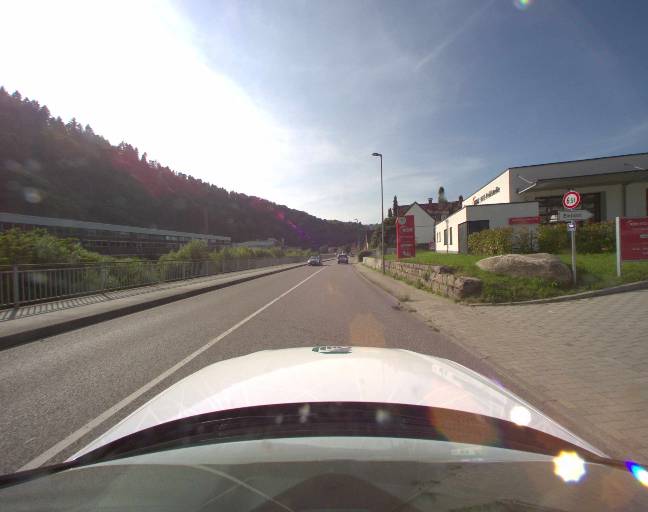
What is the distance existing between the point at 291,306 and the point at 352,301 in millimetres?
2036

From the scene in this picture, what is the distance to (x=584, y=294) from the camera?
18.4 feet

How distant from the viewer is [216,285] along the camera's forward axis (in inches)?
467

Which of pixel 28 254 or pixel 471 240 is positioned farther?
pixel 28 254

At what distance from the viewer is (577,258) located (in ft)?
25.1

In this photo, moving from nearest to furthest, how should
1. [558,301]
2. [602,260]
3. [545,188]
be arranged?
[558,301] → [602,260] → [545,188]

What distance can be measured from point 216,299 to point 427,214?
41826mm

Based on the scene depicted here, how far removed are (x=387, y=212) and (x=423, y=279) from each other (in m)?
63.4

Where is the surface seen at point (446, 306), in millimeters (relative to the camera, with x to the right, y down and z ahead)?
(3178, 1387, 6540)

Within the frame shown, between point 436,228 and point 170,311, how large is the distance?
93.6ft

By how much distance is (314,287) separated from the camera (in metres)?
11.6

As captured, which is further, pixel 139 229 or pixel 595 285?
pixel 139 229

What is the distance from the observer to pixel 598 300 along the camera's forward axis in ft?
17.3

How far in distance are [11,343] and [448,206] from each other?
176ft

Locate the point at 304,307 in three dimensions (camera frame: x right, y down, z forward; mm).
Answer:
(-715, 1548, 7231)

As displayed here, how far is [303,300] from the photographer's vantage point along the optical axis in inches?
327

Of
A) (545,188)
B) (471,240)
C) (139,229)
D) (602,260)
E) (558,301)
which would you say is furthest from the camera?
(139,229)

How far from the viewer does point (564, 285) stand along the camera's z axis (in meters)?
6.09

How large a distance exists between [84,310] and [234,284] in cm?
731

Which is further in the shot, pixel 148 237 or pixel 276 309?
pixel 148 237

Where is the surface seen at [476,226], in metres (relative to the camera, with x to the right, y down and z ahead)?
(9.90, -1.85, 16.18)

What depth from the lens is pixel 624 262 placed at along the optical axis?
6.54m

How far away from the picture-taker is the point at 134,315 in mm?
6734
